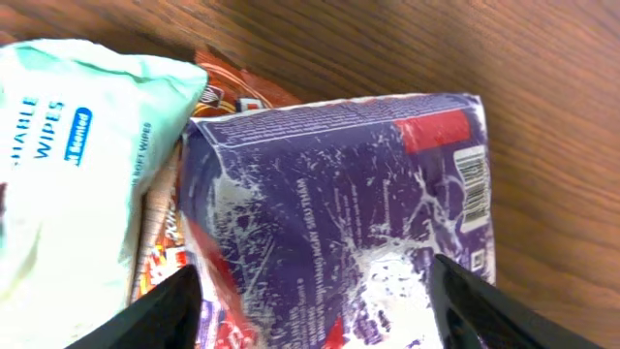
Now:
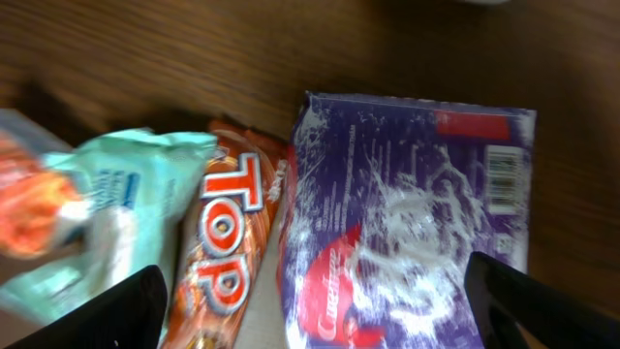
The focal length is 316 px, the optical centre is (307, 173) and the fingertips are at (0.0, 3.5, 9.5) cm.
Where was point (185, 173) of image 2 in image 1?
[166, 115]
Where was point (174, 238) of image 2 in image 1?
[137, 216]
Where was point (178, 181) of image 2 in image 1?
[156, 127]
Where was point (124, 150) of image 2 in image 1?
[66, 73]
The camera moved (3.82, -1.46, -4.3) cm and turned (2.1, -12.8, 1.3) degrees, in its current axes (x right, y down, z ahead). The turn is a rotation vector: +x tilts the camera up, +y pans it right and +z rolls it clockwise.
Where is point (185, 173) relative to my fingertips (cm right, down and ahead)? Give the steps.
In image 1: (166, 115)
Lens distortion: small
With the camera's turn undone = (166, 115) rotated by (-2.1, 12.8, -1.3) degrees = (244, 133)
Parallax in x = 244 - 185 = 59 px
Pixels from centre = 244 - 307 = -63 px
Depth = (focal length * move right - pixels from centre * move ahead) / parallax = (316 * 3.82 - (-63) * (-4.3)) / 59 = (1207.12 - 270.9) / 59 = 936.22 / 59 = 15.9 cm
Right of the camera = (x - centre x) * depth / focal length = (185 - 307) * 15.9 / 316 = -6.1 cm
Down from the camera = (y - centre y) * depth / focal length = (173 - 173) * 15.9 / 316 = 0.0 cm
From the fingertips = (right, down, depth) - fingertips = (-6.1, 0.0, 15.9) - (0.0, 3.5, 9.5) = (-6.1, -3.5, 6.4) cm
Would closing now pinch that exact spot? no
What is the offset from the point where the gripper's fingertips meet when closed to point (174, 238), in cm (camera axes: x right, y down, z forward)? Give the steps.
In image 1: (137, 216)
Lens distortion: small
With the camera's turn undone = (137, 216) rotated by (-2.1, 12.8, -1.3) degrees = (220, 226)
Parallax in x = 220 - 174 = 46 px
Pixels from centre = 220 - 307 = -87 px
Depth = (focal length * move right - pixels from centre * move ahead) / parallax = (316 * 3.82 - (-87) * (-4.3)) / 46 = (1207.12 - 374.1) / 46 = 833.02 / 46 = 18.1 cm
Right of the camera = (x - centre x) * depth / focal length = (174 - 307) * 18.1 / 316 = -7.6 cm
Down from the camera = (y - centre y) * depth / focal length = (238 - 173) * 18.1 / 316 = 3.7 cm
From the fingertips = (right, down, depth) - fingertips = (-7.6, 3.7, 18.1) - (0.0, 3.5, 9.5) = (-7.6, 0.2, 8.6) cm
Would closing now pinch that exact spot? no
